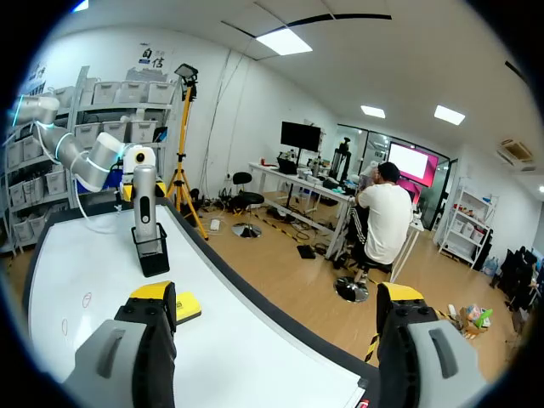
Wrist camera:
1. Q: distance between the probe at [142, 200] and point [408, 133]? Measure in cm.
606.3 cm
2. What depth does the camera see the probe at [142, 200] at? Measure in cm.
27.2 cm
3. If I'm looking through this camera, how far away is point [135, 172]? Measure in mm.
256 mm
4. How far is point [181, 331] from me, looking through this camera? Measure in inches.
8.9 in
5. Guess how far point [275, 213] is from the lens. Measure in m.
2.902 m
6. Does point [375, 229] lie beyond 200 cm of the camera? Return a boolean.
False
